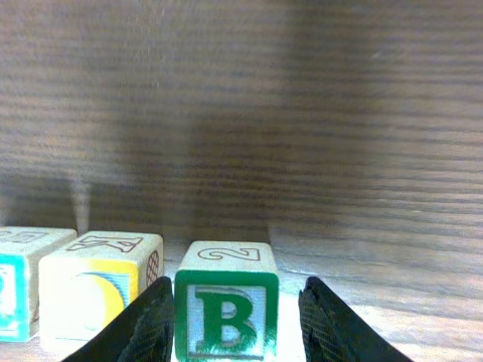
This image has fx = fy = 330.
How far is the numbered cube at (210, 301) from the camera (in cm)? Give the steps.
Physical size ≈ 2.9 cm
Opposite edges: (175, 301), (277, 301)
Size in the image = 277 - 175 = 102 px
Depth = focal length * physical size / size in the image = 330 * 2.9 / 102 = 9.4 cm
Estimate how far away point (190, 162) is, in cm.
12.0
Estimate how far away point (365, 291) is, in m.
0.123
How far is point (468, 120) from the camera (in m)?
0.116
